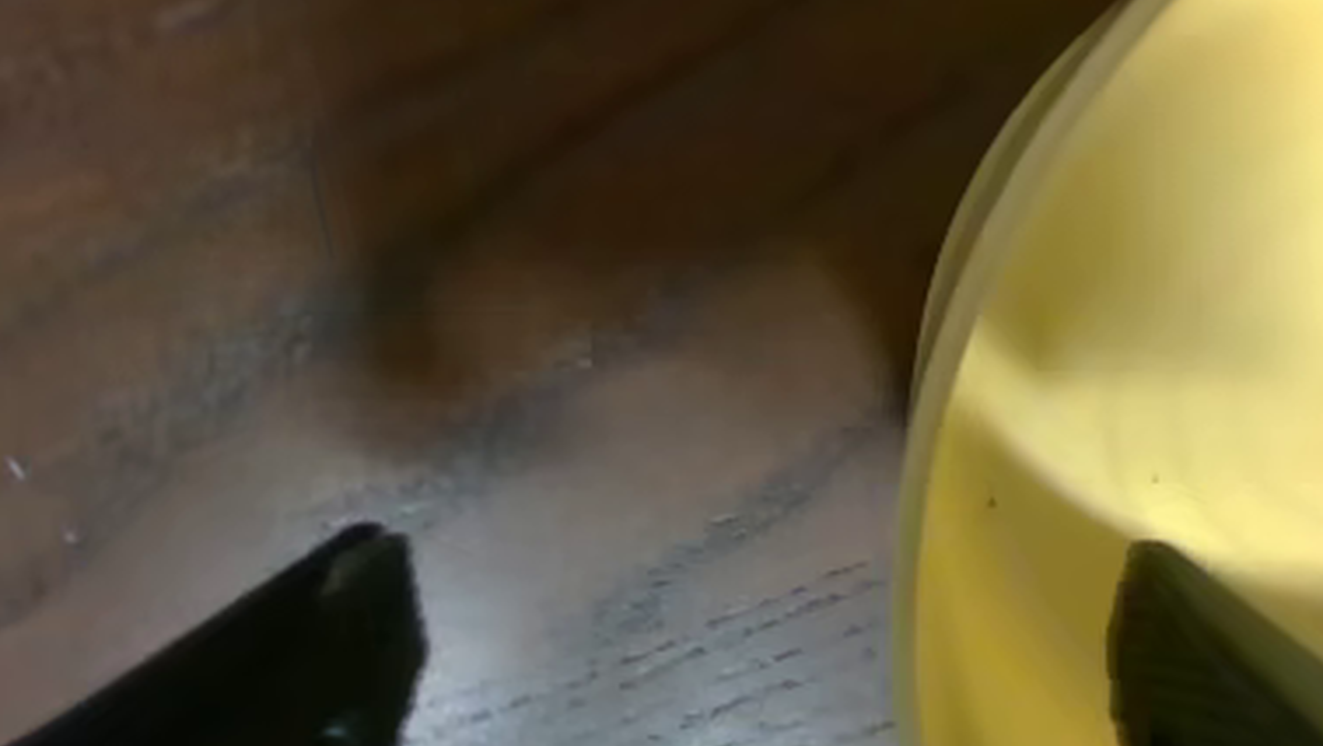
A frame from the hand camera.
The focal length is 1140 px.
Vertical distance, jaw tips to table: 28 millimetres
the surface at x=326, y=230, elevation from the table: 0 millimetres
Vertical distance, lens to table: 115 millimetres
